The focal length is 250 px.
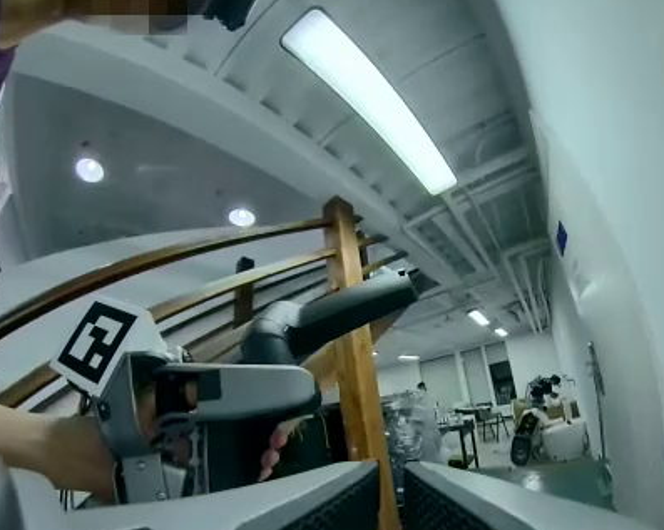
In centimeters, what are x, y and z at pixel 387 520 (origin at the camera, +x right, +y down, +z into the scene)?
(22.1, 133.8, 87.3)

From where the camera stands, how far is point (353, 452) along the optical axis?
1.047 m

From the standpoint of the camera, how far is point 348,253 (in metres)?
1.595

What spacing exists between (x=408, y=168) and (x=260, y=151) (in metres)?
0.854

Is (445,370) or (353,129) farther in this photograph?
(445,370)

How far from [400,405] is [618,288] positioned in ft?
4.979

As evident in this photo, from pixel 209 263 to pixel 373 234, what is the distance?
1693mm

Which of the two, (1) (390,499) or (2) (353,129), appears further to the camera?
(2) (353,129)

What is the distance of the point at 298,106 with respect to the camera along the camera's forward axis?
149.4 cm

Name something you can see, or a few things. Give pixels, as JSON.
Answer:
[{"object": "nozzle", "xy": [345, 306]}]

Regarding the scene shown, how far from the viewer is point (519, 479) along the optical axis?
1.559 meters

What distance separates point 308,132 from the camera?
165.6cm

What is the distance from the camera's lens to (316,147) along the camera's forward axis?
169.1 centimetres

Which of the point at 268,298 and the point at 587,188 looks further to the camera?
the point at 268,298

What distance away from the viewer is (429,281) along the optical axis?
2.900 metres

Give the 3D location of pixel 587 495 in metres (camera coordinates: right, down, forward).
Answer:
(1.869, 1.647, 0.715)

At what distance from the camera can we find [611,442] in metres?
0.662

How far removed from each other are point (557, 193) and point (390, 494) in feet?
6.297
